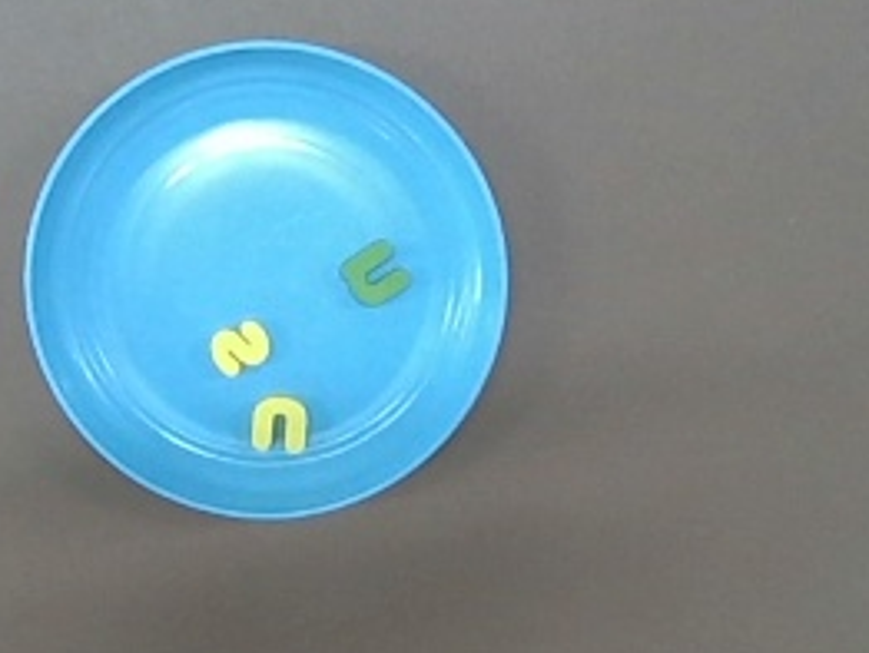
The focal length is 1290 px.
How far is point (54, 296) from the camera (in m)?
0.532
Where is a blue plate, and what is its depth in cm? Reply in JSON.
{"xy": [174, 190], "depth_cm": 53.9}
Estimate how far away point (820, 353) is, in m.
0.568
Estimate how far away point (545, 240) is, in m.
0.555
